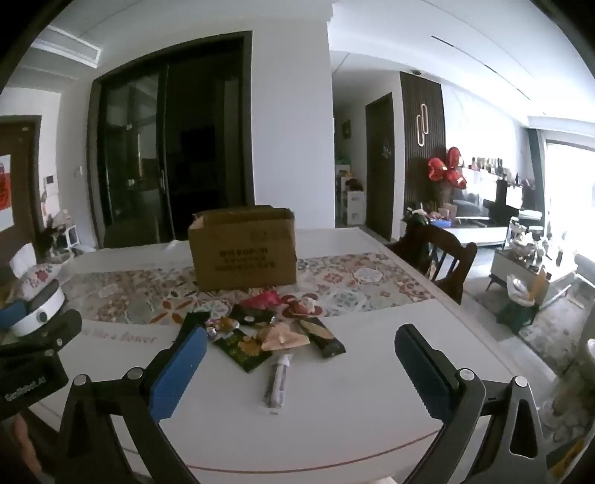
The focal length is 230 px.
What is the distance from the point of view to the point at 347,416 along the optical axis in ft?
0.707

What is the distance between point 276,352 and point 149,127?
2.008 metres

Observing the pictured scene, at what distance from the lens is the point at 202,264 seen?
1.543ft

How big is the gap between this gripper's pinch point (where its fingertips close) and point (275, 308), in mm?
318

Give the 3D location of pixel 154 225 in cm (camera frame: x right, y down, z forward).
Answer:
(-67.6, -14.3, 89.6)

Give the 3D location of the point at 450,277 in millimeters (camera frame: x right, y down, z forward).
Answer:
(440, 62, 572)

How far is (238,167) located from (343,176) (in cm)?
284.9

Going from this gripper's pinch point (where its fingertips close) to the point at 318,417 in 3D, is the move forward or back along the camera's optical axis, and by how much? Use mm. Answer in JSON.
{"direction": "forward", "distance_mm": 88}

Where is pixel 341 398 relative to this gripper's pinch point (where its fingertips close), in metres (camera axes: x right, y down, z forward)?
(0.048, 0.139, 0.111)

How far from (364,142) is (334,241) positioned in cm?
334.8

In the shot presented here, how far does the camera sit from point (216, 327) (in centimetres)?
37.0

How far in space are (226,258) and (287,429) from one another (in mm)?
359

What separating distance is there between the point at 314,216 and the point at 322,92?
969 millimetres

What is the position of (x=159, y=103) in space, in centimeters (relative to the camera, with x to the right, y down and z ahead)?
(-116.2, -125.3, 129.5)

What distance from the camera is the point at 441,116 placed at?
2.166m

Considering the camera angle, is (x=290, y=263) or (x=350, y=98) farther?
(x=350, y=98)

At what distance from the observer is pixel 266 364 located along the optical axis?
0.300m

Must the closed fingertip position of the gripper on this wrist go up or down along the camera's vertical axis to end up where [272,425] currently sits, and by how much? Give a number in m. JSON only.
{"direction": "down", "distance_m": 0.155}

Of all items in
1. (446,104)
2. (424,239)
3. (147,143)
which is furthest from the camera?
(446,104)

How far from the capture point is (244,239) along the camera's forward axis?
463 millimetres

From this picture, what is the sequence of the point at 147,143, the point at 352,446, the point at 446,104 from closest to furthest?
the point at 352,446 → the point at 147,143 → the point at 446,104

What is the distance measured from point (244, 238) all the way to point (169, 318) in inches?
9.02

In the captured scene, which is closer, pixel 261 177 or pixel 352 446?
pixel 352 446

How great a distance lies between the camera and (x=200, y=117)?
1.465 m

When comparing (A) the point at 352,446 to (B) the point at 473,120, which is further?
(B) the point at 473,120

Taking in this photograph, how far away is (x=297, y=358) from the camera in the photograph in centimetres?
31.1

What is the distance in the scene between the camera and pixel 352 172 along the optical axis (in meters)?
4.018
